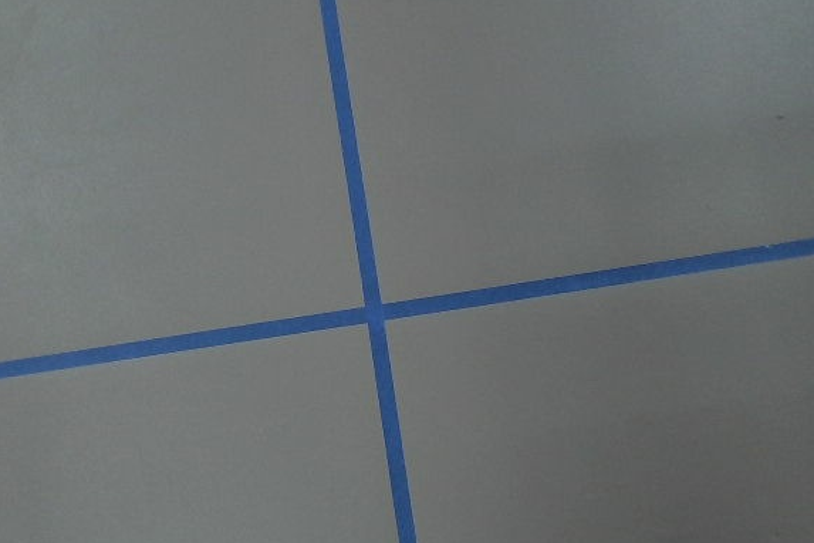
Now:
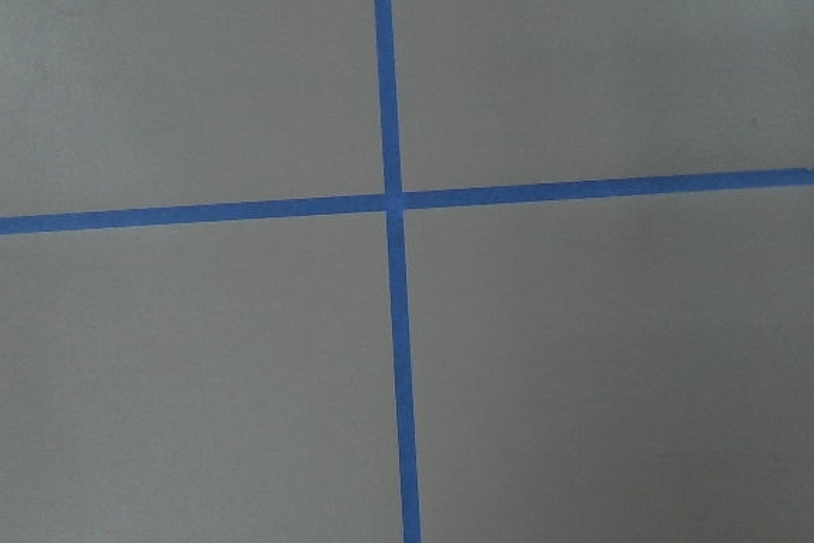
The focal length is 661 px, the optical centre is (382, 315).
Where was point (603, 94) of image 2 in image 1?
[561, 195]
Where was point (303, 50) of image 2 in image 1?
[276, 180]
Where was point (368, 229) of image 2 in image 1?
[352, 342]
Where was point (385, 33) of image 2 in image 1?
[352, 158]
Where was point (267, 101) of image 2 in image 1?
[247, 230]
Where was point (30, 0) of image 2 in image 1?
[18, 156]
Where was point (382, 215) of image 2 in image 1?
[364, 327]
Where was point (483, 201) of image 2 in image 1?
[460, 305]
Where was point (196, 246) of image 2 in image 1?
[189, 373]
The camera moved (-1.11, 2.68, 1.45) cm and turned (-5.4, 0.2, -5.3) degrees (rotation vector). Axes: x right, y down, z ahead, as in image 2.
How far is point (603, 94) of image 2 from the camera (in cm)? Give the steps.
Match in image 1: (561, 195)
Lens distortion: small
Without the rotation = (561, 195) rotated by (5.4, -0.2, 5.3) degrees = (576, 147)
Shift in y = 147 − 94 = 53 px
Pixels from centre = 147 − 315 = -168 px
Depth = (focal length × move down − pixels from centre × move ahead) ÷ shift = (661 × 2.68 − (-168) × 1.45) ÷ 53 = (1771.48 − (-243.6)) ÷ 53 = 2015.08 ÷ 53 = 38.0 cm
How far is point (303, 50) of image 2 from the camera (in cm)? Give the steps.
Match in image 1: (276, 180)
Lens distortion: small
Without the rotation = (276, 180) rotated by (5.4, -0.2, 5.3) degrees = (287, 104)
Shift in y = 104 − 50 = 54 px
Pixels from centre = 104 − 315 = -211 px
Depth = (focal length × move down − pixels from centre × move ahead) ÷ shift = (661 × 2.68 − (-211) × 1.45) ÷ 54 = (1771.48 − (-305.95)) ÷ 54 = 2077.43 ÷ 54 = 38.5 cm
